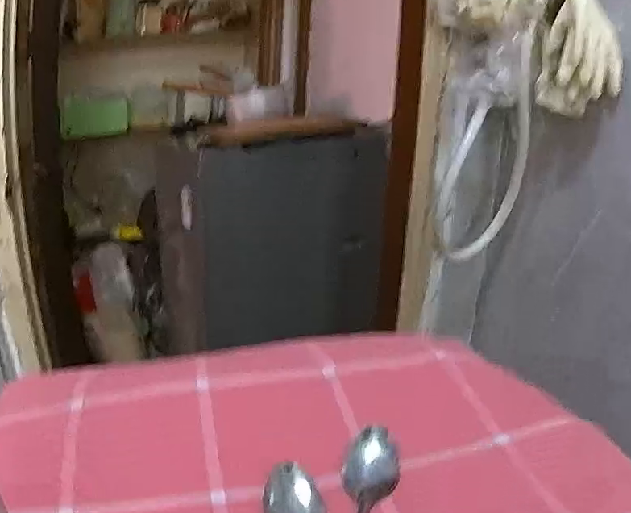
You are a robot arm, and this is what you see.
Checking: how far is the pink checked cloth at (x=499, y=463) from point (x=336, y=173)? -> approximately 982 mm
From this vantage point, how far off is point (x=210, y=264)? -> approximately 1138 mm
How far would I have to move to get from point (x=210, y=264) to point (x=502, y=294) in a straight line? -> approximately 641 mm
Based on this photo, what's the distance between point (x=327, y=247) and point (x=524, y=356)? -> approximately 578 mm
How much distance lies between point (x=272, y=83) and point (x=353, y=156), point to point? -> approximately 837 mm
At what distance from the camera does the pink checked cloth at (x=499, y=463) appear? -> approximately 306 mm
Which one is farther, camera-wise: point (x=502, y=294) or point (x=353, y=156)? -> point (x=353, y=156)
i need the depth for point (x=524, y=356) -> approximately 850 mm
